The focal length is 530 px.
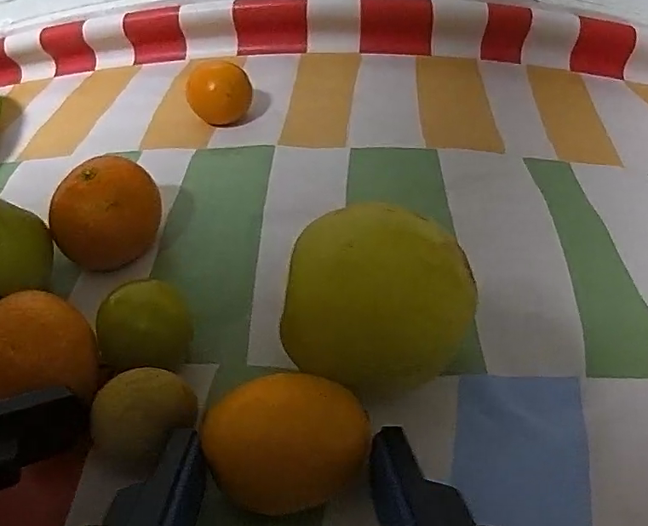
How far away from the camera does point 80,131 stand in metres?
0.26

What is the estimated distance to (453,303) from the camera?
118mm

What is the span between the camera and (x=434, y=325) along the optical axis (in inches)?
4.57

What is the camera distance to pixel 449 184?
209 millimetres

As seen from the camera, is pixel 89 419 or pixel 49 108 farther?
pixel 49 108

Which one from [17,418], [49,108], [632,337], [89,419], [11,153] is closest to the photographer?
[17,418]

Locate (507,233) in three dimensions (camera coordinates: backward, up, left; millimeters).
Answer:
(-188, 12, -68)

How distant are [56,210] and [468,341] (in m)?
0.14

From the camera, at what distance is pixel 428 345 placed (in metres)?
0.12

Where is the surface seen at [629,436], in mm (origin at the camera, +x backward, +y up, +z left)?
(-127, -48, -89)

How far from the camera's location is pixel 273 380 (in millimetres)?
114

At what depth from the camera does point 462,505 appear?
87 mm

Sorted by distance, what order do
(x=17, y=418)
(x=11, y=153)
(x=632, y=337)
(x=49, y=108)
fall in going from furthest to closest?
1. (x=49, y=108)
2. (x=11, y=153)
3. (x=632, y=337)
4. (x=17, y=418)

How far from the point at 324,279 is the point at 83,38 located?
283 mm

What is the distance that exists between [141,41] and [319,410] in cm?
28.5

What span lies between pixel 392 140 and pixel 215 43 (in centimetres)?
14.7

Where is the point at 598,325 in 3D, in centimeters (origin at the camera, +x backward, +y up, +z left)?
(-15.6, -1.9, -9.1)

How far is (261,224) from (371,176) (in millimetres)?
52

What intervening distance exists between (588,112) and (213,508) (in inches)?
10.49

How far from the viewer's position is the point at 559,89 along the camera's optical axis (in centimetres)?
27.5

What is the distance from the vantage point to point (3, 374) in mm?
112

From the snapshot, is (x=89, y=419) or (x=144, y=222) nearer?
(x=89, y=419)

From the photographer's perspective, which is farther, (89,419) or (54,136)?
(54,136)
